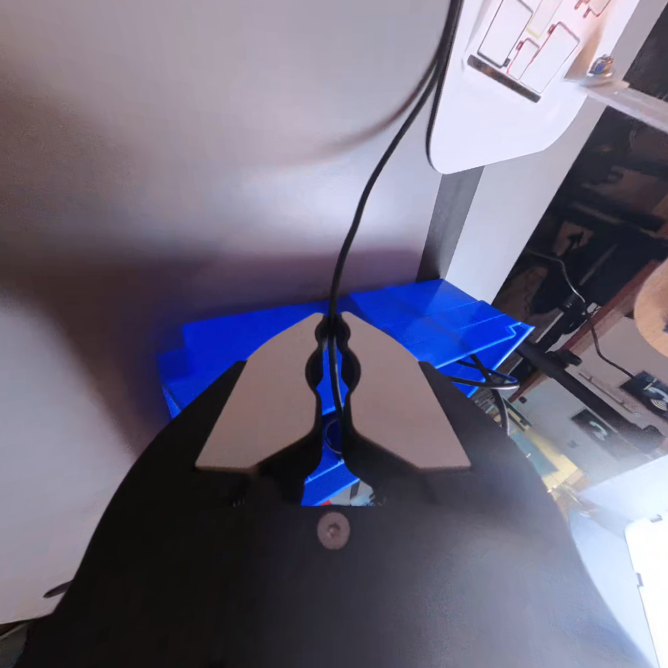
Question: If you stretched a string from the spot at pixel (69, 431) straight to the spot at pixel (594, 625), how long would it be?
Answer: 10.9 inches

Question: What's the camera depth reading for the spot at pixel (25, 177)?
Answer: 4.2 inches

Question: Say which is more distant from the camera: the spot at pixel (594, 625) or the spot at pixel (4, 308).
Answer: the spot at pixel (4, 308)

Question: Of the spot at pixel (638, 165) and the spot at pixel (69, 431), which has the smaller depth?
Answer: the spot at pixel (69, 431)

Question: Compute the depth of the spot at pixel (279, 196) in camera coordinates.
Answer: 6.4 inches

